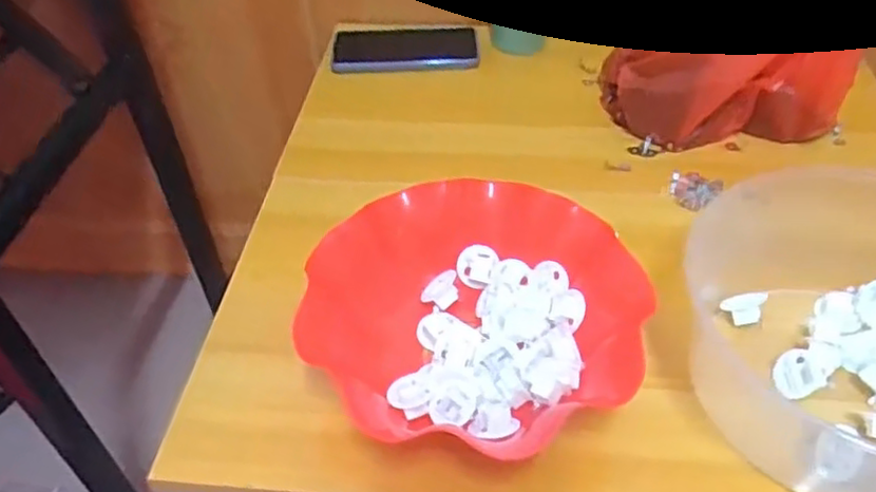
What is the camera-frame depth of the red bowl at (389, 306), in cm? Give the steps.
Edges: (295, 313), (653, 313)
Physical span across the view ≈ 25.1 cm
Apparent span = 653 - 295 = 358 px
Focal length ≈ 710 px
Distance from the camera = focal length × physical span / apparent span = 710 × 25.1 / 358 = 49.8 cm
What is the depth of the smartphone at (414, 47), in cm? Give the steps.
Edges: (332, 52), (478, 47)
Physical span across the view ≈ 16.5 cm
Apparent span = √((478 - 332)² + (52 - 47)²) = 146 px
Distance from the camera = focal length × physical span / apparent span = 710 × 16.5 / 146 = 80.2 cm
